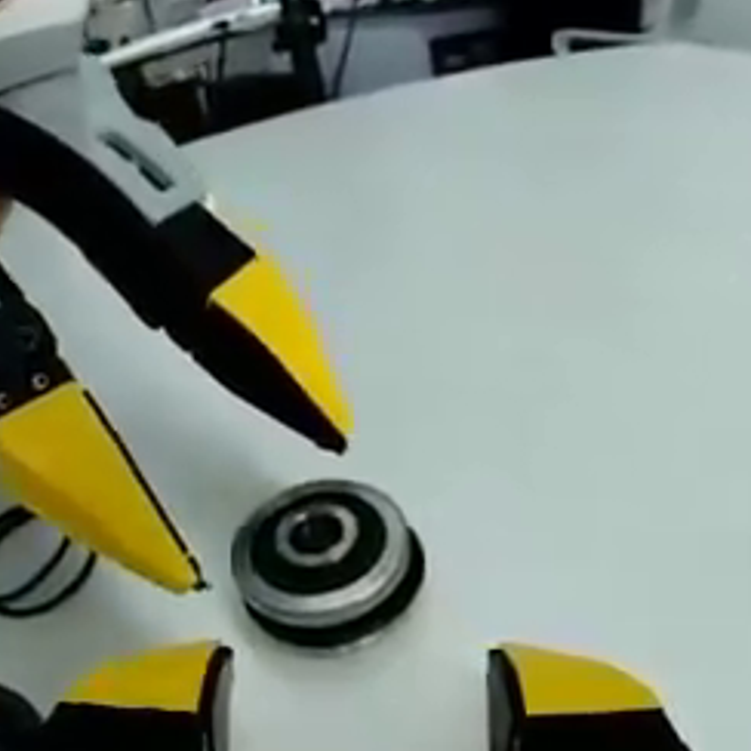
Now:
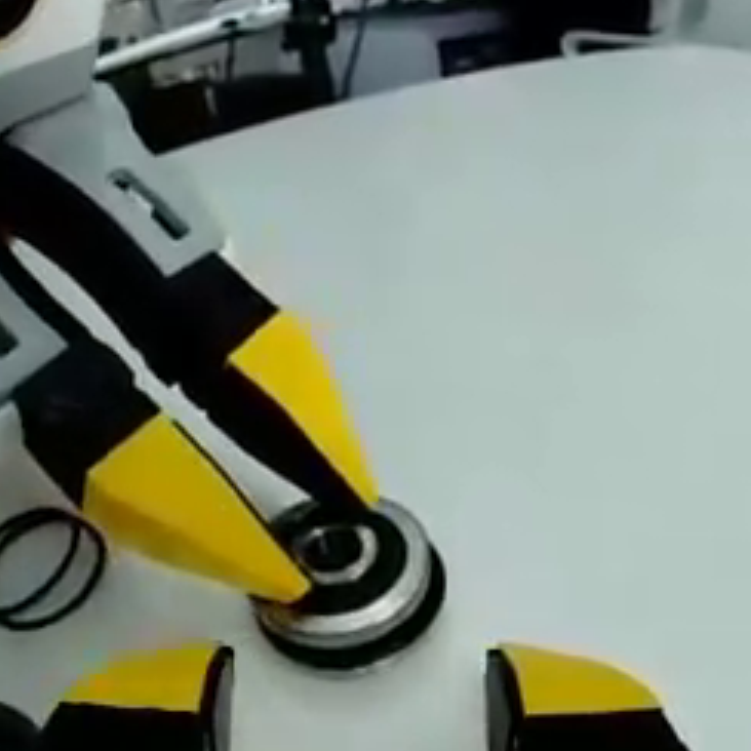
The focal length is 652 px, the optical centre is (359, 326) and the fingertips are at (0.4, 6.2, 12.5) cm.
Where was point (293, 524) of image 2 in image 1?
[280, 510]
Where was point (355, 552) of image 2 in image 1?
[336, 535]
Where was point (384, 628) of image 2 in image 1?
[364, 608]
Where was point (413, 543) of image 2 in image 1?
[392, 526]
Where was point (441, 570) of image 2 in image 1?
[420, 553]
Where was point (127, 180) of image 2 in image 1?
[115, 139]
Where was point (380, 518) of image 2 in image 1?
[360, 501]
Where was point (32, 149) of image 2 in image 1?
[21, 110]
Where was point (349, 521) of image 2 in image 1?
[330, 504]
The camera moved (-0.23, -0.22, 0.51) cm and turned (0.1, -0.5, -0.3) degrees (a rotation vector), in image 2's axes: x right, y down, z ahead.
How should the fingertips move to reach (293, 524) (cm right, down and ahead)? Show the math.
In image 1: (280, 510)
Lens distortion: too large to triangulate
Estimated depth ~ 14.5 cm
Right of the camera ~ -1.5 cm
Down from the camera ~ 4.6 cm
From the fingertips = (right, down, depth) - fingertips = (-1.5, 4.6, 14.5) - (0.4, 6.2, 12.5) = (-1.9, -1.6, 2.0) cm
Between the fingers? no
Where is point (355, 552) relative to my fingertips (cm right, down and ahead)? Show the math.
In image 1: (336, 535)
Lens distortion: too large to triangulate
Estimated depth ~ 13.4 cm
Right of the camera ~ -0.1 cm
Down from the camera ~ 4.8 cm
From the fingertips = (right, down, depth) - fingertips = (-0.1, 4.8, 13.4) - (0.4, 6.2, 12.5) = (-0.5, -1.4, 0.9) cm
Between the fingers? maybe
